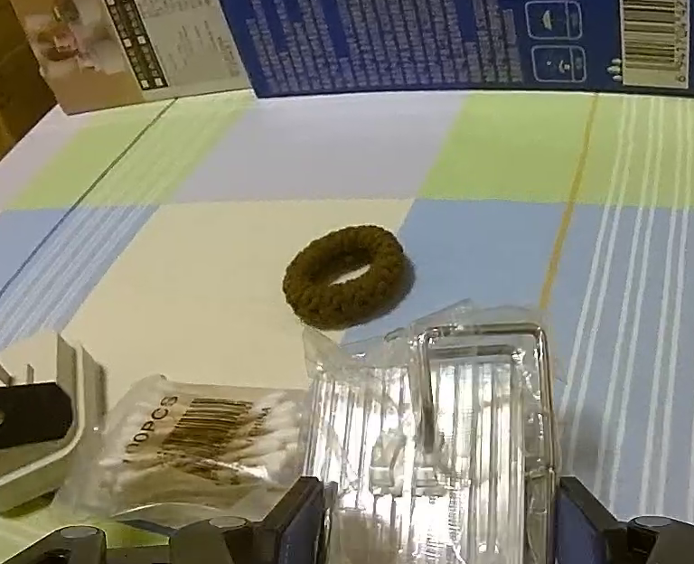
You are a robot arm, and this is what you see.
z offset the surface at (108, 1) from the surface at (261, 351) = 156 mm
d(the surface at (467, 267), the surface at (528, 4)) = 153 mm
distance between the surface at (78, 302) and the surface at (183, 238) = 63 mm
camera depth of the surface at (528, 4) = 317 mm
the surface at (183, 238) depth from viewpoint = 333 mm
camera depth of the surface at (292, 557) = 107 mm
